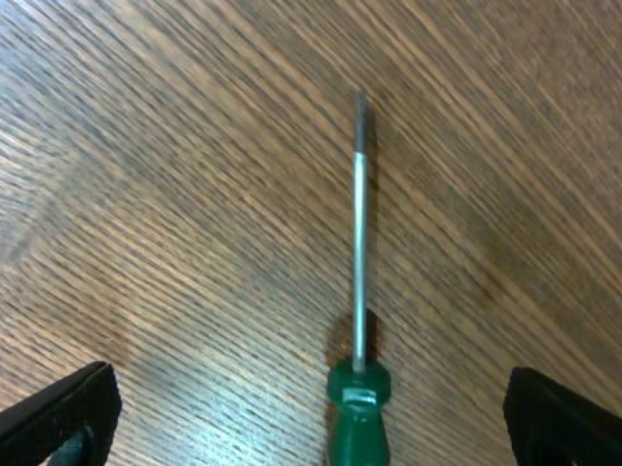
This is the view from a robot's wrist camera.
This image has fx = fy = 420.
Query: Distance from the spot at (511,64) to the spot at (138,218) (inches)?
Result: 3.7 inches.
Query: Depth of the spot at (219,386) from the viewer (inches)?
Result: 4.3 inches.
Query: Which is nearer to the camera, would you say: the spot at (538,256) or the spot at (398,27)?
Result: The spot at (398,27).
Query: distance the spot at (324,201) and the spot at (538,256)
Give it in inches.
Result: 2.4 inches.
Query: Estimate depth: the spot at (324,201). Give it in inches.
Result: 4.0 inches.
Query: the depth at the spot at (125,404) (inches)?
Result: 4.2 inches.
